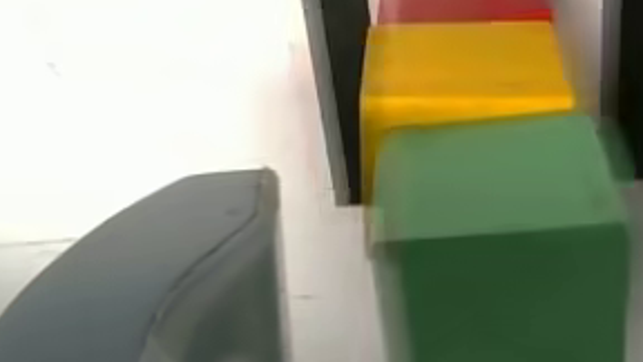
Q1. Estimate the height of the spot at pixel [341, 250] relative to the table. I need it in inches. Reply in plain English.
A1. Its height is 0.0 inches.

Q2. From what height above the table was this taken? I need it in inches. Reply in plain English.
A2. The camera is at 9.3 inches.

